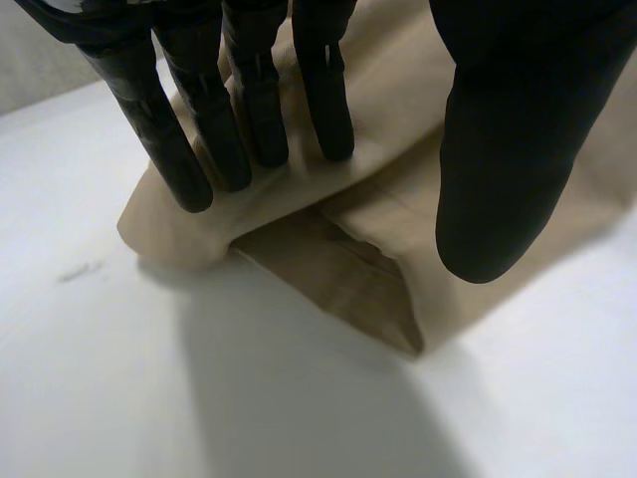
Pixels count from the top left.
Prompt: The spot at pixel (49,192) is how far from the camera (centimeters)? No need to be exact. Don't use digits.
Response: forty-eight centimetres

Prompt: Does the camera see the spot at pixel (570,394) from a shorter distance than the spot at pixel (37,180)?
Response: yes

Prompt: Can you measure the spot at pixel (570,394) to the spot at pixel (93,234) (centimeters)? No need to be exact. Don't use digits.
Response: forty-six centimetres

